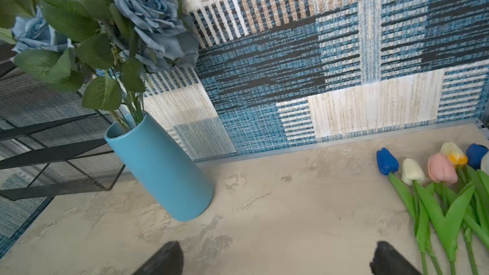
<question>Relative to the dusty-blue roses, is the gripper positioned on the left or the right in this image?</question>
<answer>right</answer>
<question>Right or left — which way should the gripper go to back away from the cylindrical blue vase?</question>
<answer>right</answer>
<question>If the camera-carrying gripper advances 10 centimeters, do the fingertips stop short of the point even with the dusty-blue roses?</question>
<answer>yes</answer>
